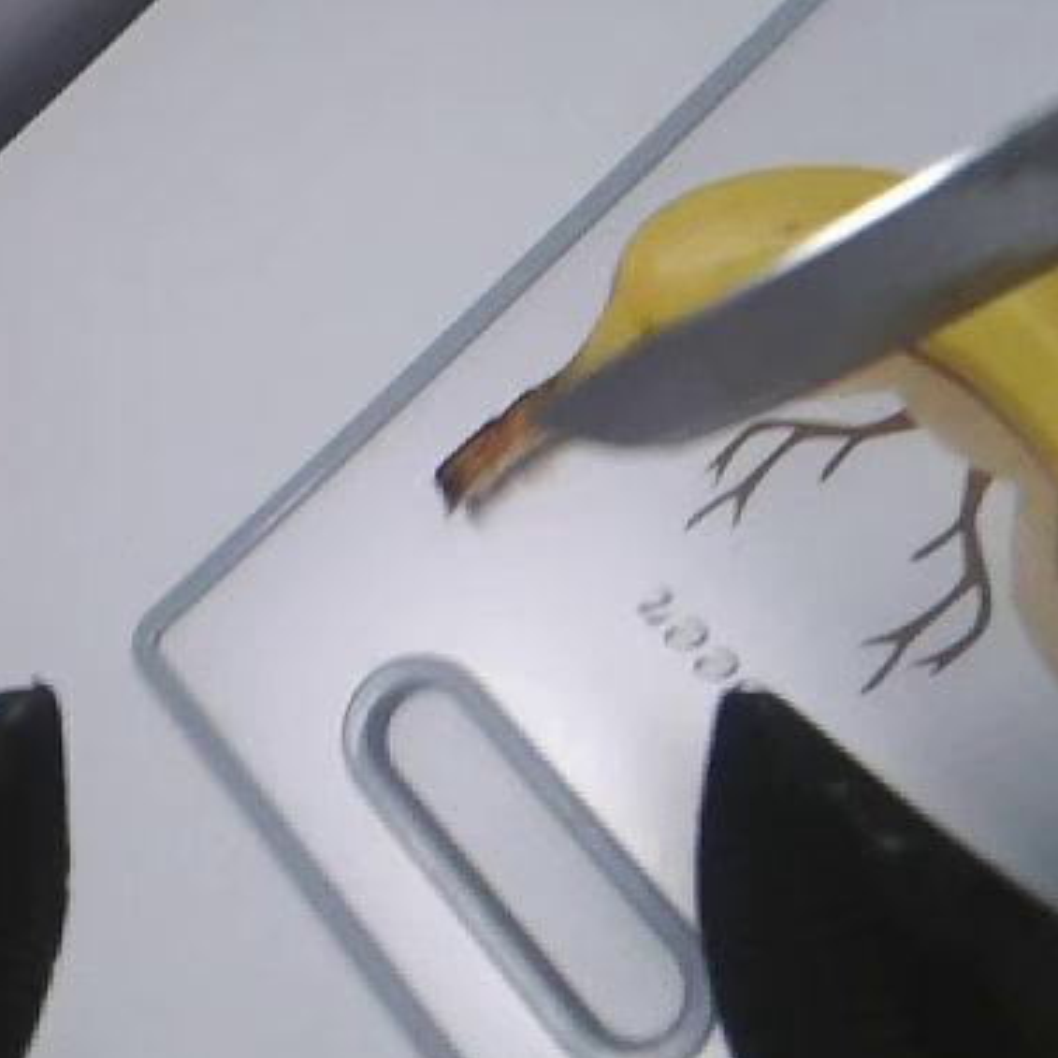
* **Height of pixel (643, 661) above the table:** 0 centimeters
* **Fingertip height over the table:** 22 centimeters
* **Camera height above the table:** 34 centimeters
